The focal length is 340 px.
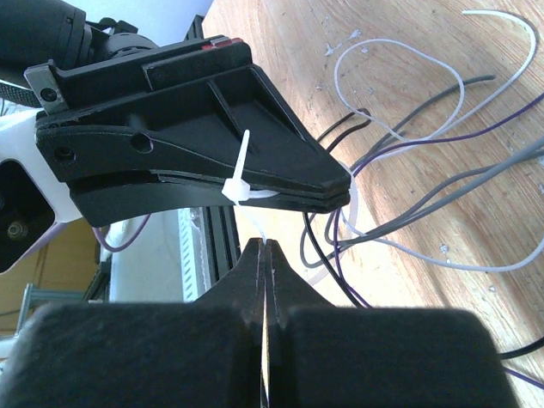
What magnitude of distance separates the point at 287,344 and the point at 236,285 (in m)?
0.062

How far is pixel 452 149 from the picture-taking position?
0.624 ft

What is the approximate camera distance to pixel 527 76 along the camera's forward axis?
0.167 m

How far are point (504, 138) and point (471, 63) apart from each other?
0.174 ft

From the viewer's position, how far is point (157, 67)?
0.147 meters

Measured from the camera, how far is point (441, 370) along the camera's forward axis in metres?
0.029

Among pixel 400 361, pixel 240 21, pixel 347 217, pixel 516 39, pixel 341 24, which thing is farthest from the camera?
pixel 240 21

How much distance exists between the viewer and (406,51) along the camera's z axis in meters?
0.232

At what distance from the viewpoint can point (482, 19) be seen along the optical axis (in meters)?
0.192

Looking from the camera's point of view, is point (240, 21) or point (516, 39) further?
point (240, 21)

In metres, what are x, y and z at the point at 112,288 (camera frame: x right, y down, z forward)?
(-0.372, 0.196, 0.782)

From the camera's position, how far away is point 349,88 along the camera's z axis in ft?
0.890

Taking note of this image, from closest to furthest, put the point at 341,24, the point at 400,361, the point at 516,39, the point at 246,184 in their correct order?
the point at 400,361 < the point at 246,184 < the point at 516,39 < the point at 341,24

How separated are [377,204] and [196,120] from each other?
13.1cm

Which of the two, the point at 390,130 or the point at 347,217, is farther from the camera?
the point at 347,217

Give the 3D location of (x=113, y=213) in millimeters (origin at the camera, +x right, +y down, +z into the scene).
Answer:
(-75, 5, 159)

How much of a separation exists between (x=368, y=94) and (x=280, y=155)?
154 millimetres

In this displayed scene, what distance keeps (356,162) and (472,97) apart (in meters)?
0.084

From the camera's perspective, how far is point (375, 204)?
0.741 feet

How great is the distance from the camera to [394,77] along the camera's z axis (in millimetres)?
236

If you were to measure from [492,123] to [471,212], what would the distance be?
0.049m

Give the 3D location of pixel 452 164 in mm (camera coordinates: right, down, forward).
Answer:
(102, -22, 188)
